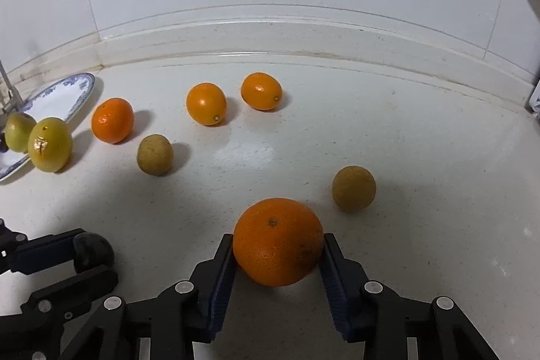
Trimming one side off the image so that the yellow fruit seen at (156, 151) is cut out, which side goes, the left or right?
Left
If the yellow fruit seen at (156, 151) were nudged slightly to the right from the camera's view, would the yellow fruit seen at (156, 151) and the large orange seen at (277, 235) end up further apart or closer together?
Closer together
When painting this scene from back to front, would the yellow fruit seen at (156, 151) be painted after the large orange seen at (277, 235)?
No
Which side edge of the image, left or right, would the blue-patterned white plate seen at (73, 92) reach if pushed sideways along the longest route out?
Right
